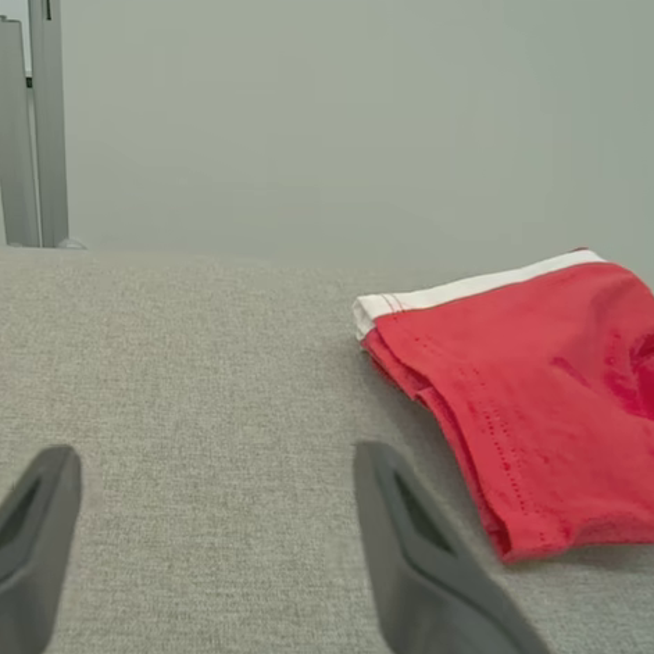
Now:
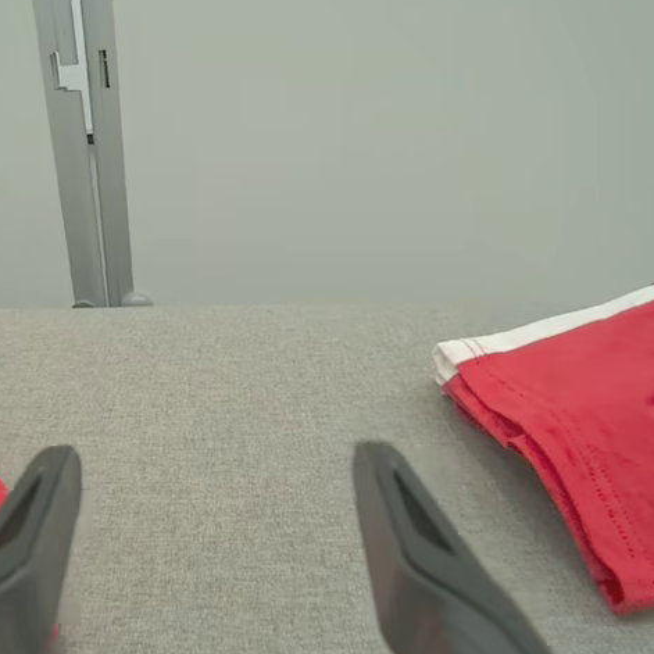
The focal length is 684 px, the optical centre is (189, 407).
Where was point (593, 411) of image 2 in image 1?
[498, 367]
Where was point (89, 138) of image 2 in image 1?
[28, 81]
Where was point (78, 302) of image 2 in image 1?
[9, 241]
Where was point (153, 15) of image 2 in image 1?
out of view
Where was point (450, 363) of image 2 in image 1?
[368, 317]
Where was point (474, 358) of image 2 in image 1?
[391, 314]
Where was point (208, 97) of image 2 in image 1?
[155, 41]
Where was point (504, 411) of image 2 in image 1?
[415, 365]
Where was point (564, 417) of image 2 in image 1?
[470, 371]
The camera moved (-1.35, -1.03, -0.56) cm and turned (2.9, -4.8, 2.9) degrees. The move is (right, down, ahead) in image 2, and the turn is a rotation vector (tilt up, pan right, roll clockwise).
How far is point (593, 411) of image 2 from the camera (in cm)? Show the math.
In image 1: (498, 367)
Lens distortion: small
Corrected for the turn = (498, 367) rotated by (-2.9, 4.8, -2.9) degrees = (567, 383)
Shift in y = 383 - 411 = -28 px
Pixels from centre = 383 - 407 = -24 px
Depth = (focal length · move down - pixels from centre · move ahead) / shift = (684 · (-1.03) - (-24) · (-0.56)) / (-28) = (-704.52 - 13.44) / (-28) = -717.96 / (-28) = 25.6 cm
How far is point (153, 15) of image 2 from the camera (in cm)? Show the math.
In image 1: out of view, so can't triangulate
Depth by eye ≈ 64.5 cm
